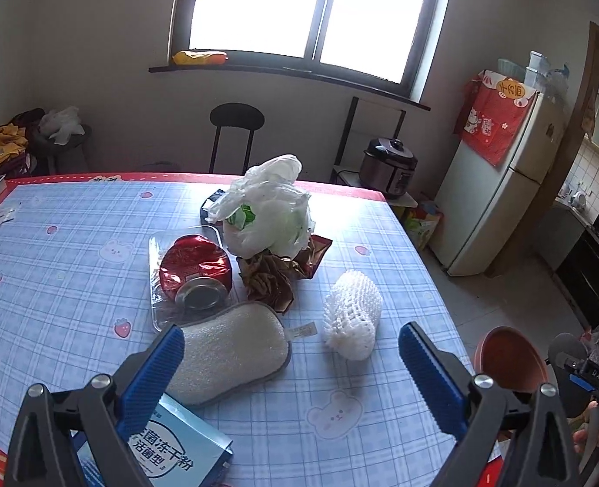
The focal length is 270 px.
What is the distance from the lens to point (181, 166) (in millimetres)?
1297

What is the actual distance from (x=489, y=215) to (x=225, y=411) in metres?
1.65

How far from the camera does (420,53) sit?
1.27m

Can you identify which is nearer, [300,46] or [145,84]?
[145,84]

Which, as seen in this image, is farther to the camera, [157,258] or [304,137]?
[304,137]

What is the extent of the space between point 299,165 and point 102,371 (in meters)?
0.35

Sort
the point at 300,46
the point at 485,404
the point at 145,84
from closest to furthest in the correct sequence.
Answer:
the point at 485,404
the point at 145,84
the point at 300,46

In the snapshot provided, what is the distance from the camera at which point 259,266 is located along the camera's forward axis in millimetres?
329

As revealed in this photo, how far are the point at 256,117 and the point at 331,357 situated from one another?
1.03 meters

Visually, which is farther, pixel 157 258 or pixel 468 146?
pixel 468 146

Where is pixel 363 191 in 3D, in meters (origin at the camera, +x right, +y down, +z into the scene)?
(0.163, -0.135, 0.670)

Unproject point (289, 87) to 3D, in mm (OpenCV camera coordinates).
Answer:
(-45, -780, 1181)

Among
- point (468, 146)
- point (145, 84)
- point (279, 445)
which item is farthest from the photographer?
point (468, 146)

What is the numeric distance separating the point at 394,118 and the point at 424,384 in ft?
5.41

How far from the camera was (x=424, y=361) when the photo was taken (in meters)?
0.09

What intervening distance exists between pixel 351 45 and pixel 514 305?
2.18 metres

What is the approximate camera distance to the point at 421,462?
0.692 ft

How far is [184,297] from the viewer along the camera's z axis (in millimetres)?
289

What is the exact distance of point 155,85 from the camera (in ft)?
3.16

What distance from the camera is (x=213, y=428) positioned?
200 mm

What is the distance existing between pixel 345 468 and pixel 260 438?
9.8 centimetres

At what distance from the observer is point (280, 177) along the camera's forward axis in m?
0.30

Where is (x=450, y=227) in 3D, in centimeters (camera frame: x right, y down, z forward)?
(102.5, -11.3, 161.5)
